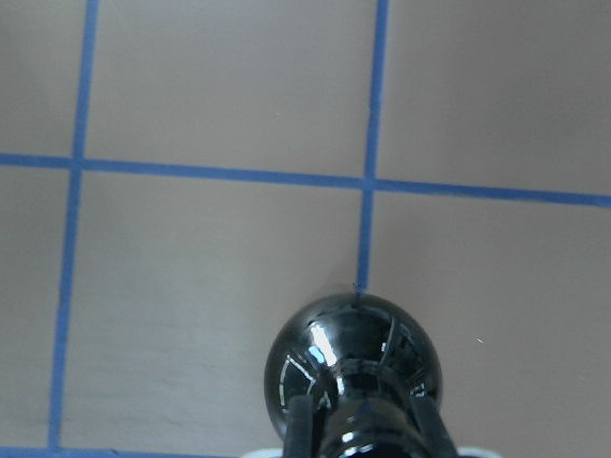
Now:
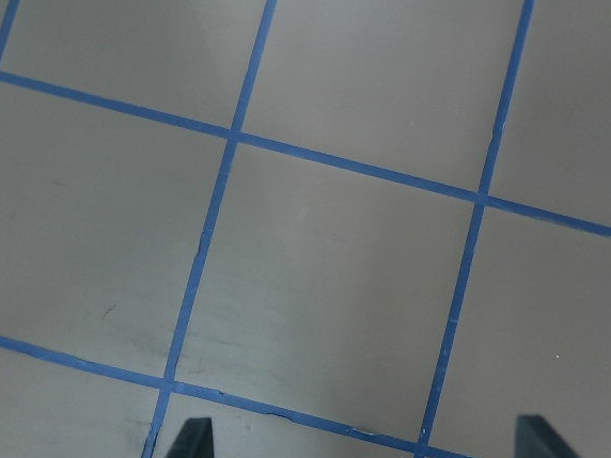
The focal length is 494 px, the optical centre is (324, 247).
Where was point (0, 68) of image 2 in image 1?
out of view
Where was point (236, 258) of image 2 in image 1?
[105, 301]
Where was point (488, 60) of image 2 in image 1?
[349, 27]
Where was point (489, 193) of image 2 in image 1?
[377, 176]
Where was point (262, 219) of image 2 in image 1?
[126, 251]
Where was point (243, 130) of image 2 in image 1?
[86, 156]
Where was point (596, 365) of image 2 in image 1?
[523, 345]
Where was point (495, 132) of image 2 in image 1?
[370, 108]
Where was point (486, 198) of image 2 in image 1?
[374, 182]
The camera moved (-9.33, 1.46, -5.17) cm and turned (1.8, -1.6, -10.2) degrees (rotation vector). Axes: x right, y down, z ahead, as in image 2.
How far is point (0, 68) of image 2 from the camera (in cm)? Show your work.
Match in image 1: out of view, so can't triangulate
Depth by eye ≈ 47.1 cm
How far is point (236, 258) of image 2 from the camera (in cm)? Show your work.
Match in image 1: (105, 301)
Lens distortion: small
With the camera's turn undone = (105, 301) rotated by (-1.8, 1.6, 10.2) degrees = (113, 278)
Parallax in x = 113 - 236 = -123 px
Pixels from centre = 113 - 324 = -211 px
Depth = (focal length × move right - pixels from centre × move ahead) / parallax = (494 × (-9.33) - (-211) × (-5.17)) / (-123) = (-4609.02 - 1090.87) / (-123) = -5699.89 / (-123) = 46.3 cm
